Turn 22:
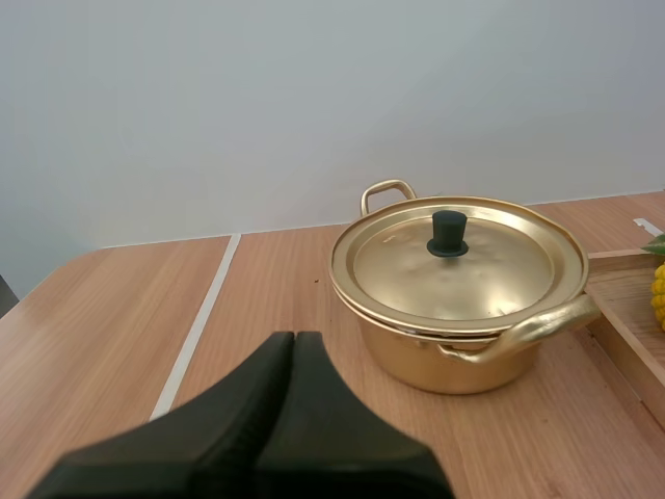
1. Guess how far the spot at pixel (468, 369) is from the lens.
24.1 centimeters.
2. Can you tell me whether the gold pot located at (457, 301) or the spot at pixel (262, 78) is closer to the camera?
The gold pot located at (457, 301).
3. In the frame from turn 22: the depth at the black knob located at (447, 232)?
26.6 centimeters.
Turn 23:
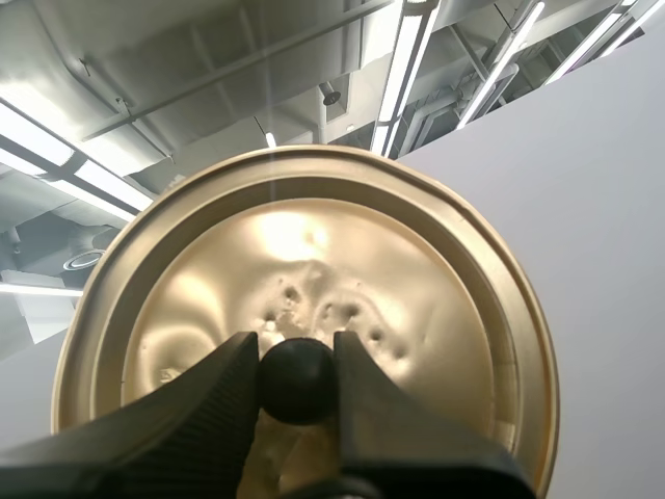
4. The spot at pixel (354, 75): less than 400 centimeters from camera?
Yes.
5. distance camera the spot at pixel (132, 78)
151.3 centimeters.
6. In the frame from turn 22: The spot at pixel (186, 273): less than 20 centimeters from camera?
No.
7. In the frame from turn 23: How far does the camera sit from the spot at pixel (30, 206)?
203.6 centimeters.
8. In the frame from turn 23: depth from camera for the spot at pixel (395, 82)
231.7 centimeters.
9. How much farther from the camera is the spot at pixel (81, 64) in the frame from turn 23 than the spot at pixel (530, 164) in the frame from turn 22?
91.1 centimeters.
